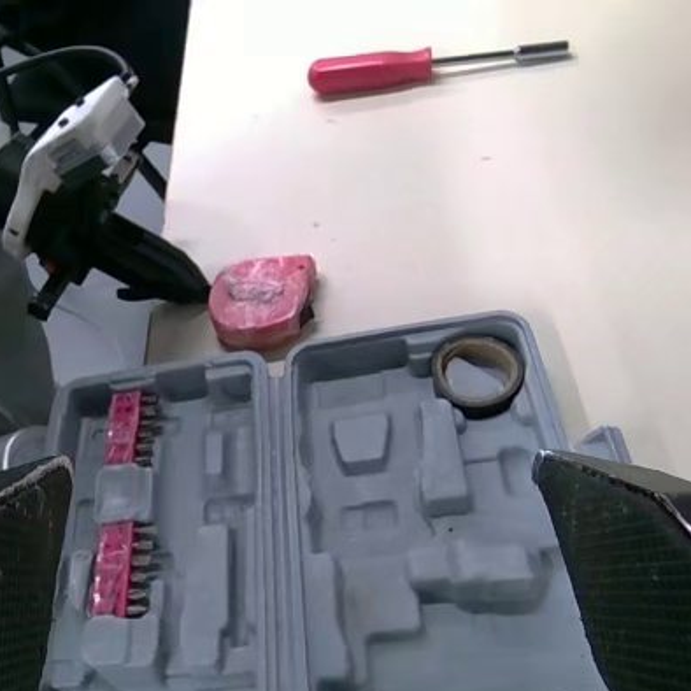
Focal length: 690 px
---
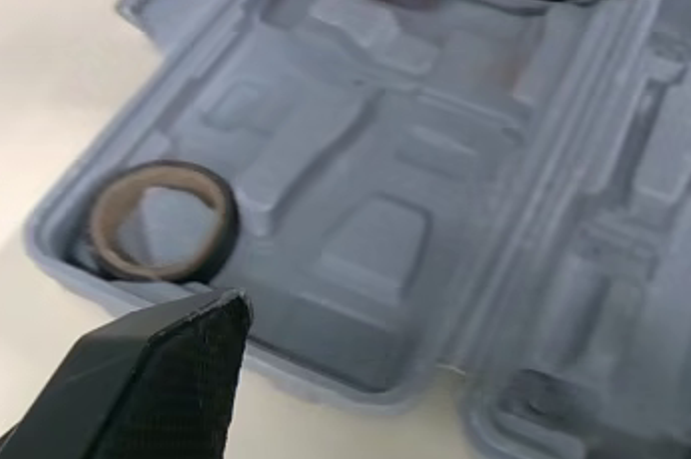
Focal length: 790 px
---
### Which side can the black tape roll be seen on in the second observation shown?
Left.

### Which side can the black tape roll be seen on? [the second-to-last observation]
Right.

